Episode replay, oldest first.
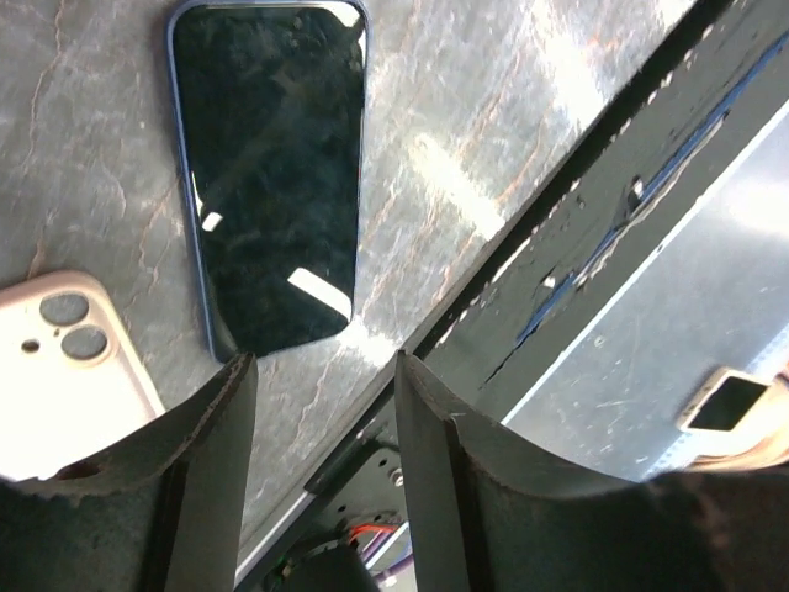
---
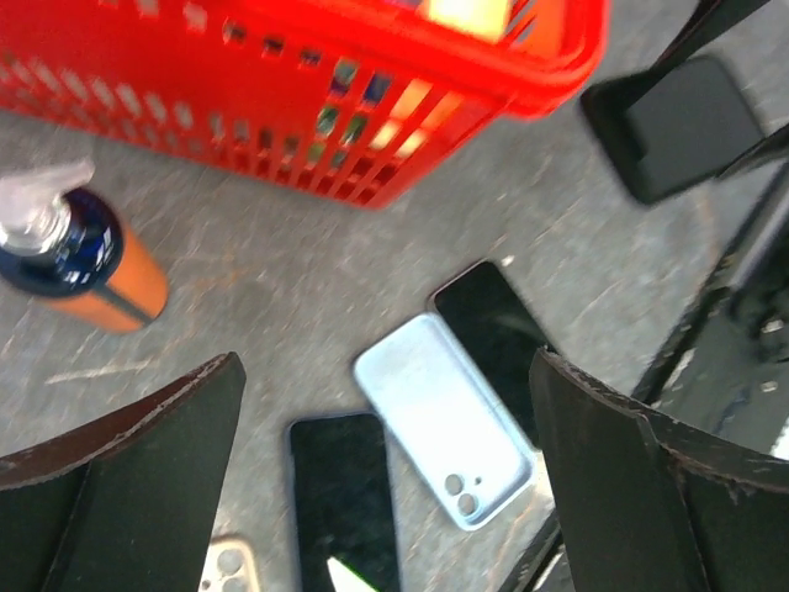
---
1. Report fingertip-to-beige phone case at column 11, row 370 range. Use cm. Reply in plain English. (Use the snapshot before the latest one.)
Straight-line range from the fingertips to the beige phone case at column 11, row 370: 12.6 centimetres.
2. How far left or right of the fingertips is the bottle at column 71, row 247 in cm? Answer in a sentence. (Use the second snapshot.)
Laterally, the bottle at column 71, row 247 lies away from the gripper tips by 13.6 centimetres left.
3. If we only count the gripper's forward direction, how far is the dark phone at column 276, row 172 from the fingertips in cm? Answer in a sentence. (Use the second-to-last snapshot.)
Looking down the gripper's axis, the fingertips are behind the dark phone at column 276, row 172 by 8.6 centimetres.
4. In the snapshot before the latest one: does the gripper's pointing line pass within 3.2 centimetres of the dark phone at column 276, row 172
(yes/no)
yes
